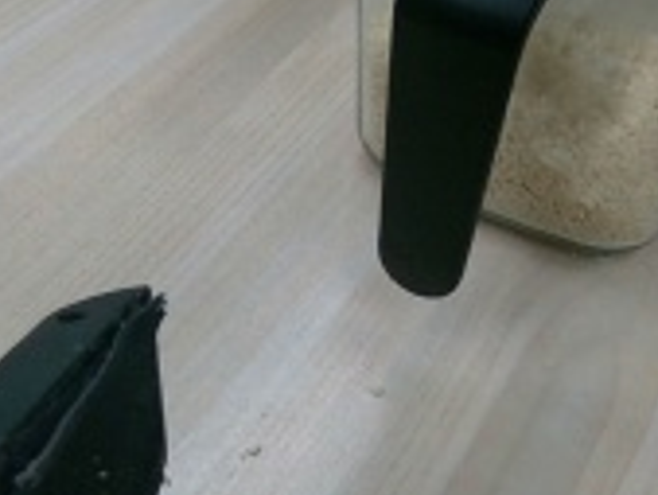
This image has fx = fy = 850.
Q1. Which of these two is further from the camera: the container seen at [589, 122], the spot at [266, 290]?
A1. The spot at [266, 290]

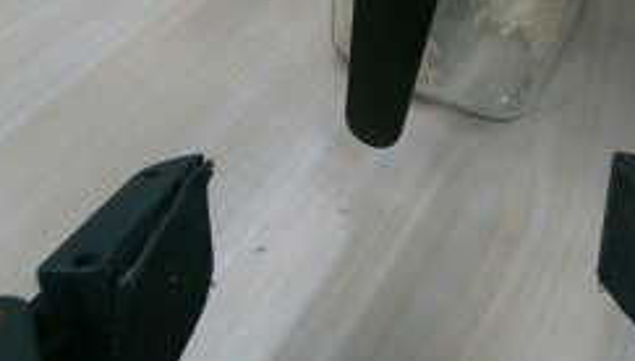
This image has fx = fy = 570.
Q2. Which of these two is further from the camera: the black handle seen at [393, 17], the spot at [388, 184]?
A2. The spot at [388, 184]

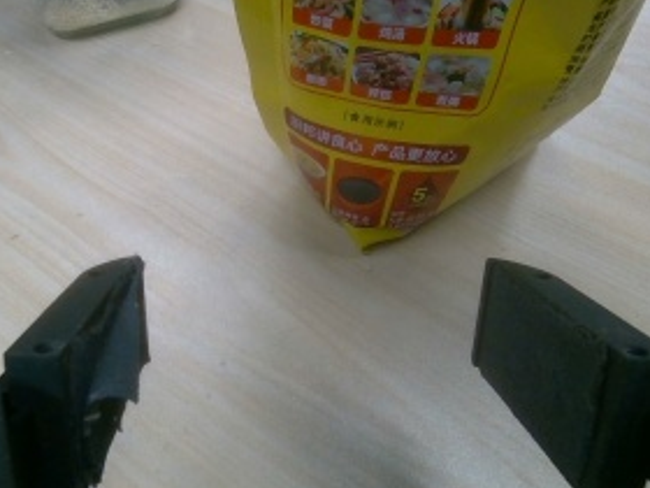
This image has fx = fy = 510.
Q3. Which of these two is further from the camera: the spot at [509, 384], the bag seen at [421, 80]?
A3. The bag seen at [421, 80]

